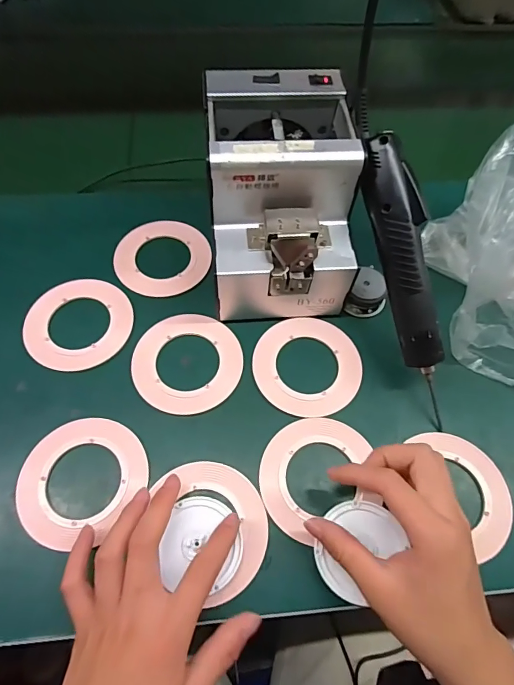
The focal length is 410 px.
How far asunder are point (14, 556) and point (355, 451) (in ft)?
0.933

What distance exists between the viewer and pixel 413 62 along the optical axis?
854 mm

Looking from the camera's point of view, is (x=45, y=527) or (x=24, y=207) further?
(x=24, y=207)

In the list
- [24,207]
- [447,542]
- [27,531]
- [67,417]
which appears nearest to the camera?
[447,542]

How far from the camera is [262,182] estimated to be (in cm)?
33.2

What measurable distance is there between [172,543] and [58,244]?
0.378 meters

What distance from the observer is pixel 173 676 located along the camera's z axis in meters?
0.245

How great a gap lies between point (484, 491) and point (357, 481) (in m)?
0.138

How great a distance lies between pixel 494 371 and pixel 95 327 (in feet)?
1.270

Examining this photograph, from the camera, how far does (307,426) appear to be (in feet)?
1.195

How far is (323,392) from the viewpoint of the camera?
0.380m

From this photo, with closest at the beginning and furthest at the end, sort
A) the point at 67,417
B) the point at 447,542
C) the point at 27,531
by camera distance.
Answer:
the point at 447,542
the point at 27,531
the point at 67,417

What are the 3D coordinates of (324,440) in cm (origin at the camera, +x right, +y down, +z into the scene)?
(5.9, 8.5, 36.1)

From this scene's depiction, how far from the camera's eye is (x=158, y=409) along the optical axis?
36.9 cm

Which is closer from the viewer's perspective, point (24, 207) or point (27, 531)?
point (27, 531)

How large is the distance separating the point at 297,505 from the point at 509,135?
1.248 feet

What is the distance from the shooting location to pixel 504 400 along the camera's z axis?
1.263ft

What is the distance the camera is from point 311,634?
51.0 centimetres

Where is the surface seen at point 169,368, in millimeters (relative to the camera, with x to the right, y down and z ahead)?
(-82, 25, 390)

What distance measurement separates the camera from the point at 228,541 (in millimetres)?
295

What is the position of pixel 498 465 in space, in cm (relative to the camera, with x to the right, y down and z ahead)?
(20.9, 10.7, 35.8)

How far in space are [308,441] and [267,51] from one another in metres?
0.662

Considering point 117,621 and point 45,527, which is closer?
point 117,621
